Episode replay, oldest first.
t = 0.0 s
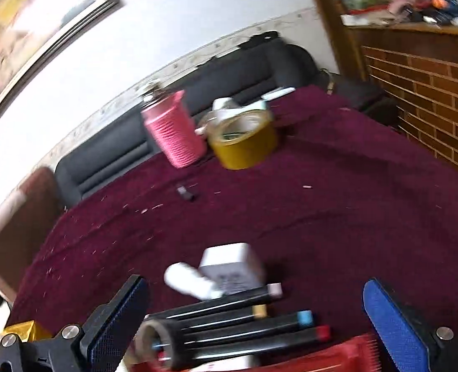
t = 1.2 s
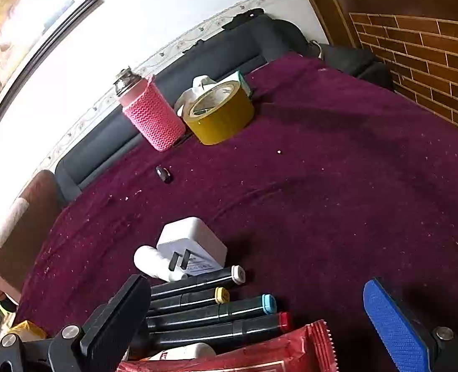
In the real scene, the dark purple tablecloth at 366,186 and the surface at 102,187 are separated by 611 millimetres, point to point.
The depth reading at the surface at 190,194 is 325 millimetres.
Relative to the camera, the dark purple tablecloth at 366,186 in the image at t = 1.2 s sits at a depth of 180 millimetres.
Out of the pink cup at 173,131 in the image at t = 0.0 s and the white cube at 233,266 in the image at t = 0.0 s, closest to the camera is the white cube.
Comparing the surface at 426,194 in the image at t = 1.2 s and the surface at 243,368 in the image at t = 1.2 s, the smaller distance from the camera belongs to the surface at 243,368 in the image at t = 1.2 s.
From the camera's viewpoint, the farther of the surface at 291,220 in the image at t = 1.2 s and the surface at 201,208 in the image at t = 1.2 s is the surface at 201,208 in the image at t = 1.2 s.
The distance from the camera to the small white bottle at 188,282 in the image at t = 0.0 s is 240 millimetres.
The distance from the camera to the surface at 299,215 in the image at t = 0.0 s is 271 millimetres.
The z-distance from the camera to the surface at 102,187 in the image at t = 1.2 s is 610 millimetres.
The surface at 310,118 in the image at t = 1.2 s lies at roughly 293 millimetres from the camera.
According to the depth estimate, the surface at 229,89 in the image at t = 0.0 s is 1409 millimetres from the camera.
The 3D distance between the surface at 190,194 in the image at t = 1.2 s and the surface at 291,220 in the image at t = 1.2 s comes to 160 millimetres.
